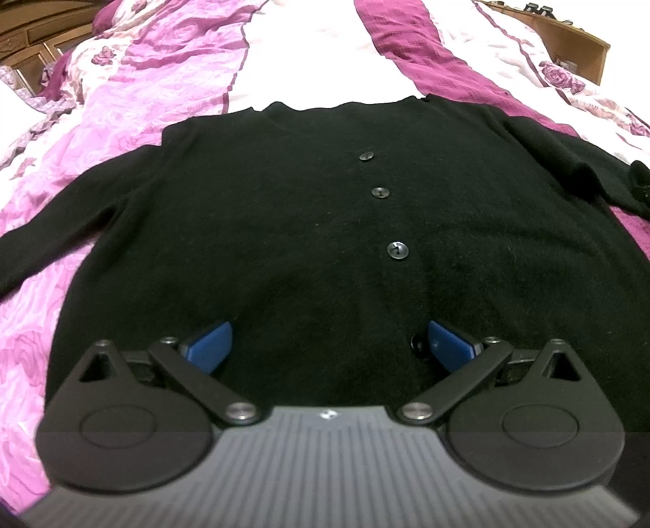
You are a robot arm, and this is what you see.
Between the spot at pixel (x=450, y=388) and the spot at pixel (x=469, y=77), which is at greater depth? The spot at pixel (x=469, y=77) is the farther one.
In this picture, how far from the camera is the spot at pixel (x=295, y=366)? The camera is 122 millimeters from the spot at pixel (x=295, y=366).
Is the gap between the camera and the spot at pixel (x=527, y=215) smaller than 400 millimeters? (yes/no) Yes.
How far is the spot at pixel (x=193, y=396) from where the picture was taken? Its depth is about 64 millimeters.
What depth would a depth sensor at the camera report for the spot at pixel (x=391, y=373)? 119 millimeters or so.
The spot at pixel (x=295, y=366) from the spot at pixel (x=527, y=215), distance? Somewhere around 191 millimeters.
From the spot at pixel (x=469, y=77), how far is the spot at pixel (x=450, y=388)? They're about 559 millimeters apart.
